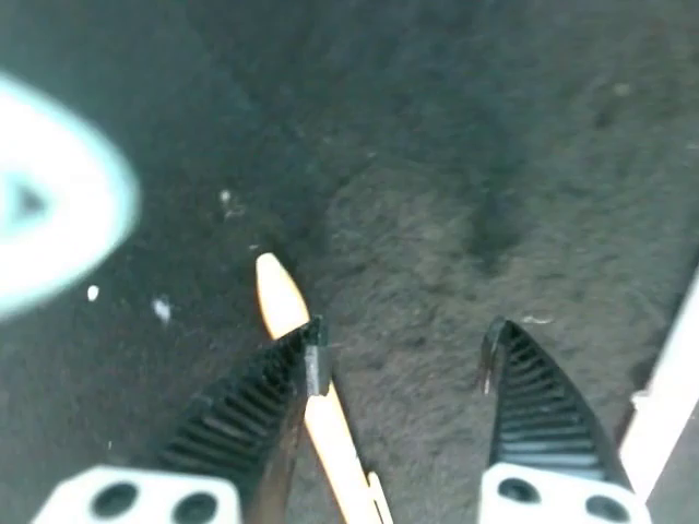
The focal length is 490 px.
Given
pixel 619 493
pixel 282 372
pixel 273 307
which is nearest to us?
pixel 619 493

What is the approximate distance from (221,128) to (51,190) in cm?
5.6

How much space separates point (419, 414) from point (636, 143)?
0.11 metres

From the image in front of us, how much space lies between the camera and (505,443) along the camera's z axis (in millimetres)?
87

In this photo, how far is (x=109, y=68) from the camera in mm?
136

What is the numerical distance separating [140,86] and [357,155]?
0.06m

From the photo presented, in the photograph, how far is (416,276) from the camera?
0.16 m

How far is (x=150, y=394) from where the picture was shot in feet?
0.58

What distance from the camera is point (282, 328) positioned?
6.35 inches

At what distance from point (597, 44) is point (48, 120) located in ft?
0.50

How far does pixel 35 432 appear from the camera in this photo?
183 millimetres

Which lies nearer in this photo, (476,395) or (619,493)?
(619,493)

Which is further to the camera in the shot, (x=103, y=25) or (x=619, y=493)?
(x=103, y=25)

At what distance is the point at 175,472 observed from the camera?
8.2cm

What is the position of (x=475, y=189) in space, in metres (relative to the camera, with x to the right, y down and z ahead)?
(0.038, -0.019, 0.146)

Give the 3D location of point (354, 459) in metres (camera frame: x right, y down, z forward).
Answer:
(0.003, 0.074, 0.181)

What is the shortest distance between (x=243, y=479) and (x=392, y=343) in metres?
0.09

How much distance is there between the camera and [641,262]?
0.15 meters

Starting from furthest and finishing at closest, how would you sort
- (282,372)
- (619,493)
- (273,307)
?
(273,307) → (282,372) → (619,493)

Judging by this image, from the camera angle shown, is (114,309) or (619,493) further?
(114,309)

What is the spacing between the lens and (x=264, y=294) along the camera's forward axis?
0.16 m

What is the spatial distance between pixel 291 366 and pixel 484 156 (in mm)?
80

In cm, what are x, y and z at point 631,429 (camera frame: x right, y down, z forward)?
(10.1, 6.2, 17.6)
